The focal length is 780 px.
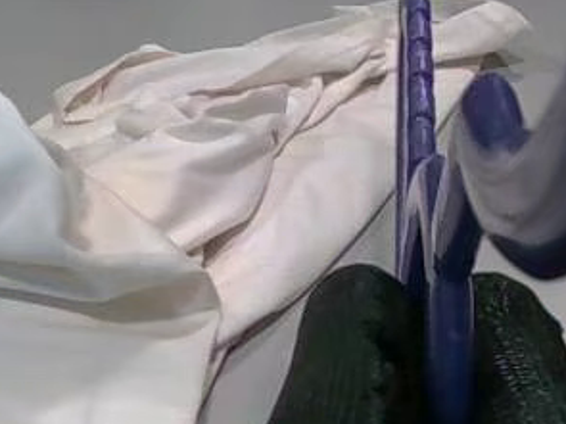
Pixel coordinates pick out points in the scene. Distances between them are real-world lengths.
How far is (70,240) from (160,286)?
0.03m

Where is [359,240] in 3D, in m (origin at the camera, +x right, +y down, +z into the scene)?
(0.029, 0.011, 0.295)

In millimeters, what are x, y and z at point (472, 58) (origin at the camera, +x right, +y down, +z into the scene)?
(106, -85, 427)

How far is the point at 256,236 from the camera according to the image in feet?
0.93

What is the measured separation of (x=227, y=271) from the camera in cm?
26.7

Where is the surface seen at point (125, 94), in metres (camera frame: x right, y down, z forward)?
(-0.084, -0.063, 0.429)

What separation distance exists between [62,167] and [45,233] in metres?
0.03

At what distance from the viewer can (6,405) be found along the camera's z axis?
19.0 cm

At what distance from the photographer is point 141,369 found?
0.691ft

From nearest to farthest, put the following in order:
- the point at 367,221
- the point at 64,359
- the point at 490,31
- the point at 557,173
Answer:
the point at 557,173 < the point at 64,359 < the point at 367,221 < the point at 490,31

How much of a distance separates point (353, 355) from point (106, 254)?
0.17 metres

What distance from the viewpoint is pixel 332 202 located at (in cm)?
30.3

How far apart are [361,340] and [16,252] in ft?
0.54

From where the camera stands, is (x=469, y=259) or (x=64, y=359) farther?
(x=64, y=359)

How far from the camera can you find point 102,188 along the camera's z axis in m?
0.25

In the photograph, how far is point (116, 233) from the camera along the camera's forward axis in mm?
233

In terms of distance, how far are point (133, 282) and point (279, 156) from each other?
0.412ft

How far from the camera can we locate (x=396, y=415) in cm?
6.2

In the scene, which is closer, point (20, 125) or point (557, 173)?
point (557, 173)

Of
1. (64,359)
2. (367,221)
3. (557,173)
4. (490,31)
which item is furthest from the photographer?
(490,31)

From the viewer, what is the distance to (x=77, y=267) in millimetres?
217

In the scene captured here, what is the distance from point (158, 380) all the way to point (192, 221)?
81 millimetres
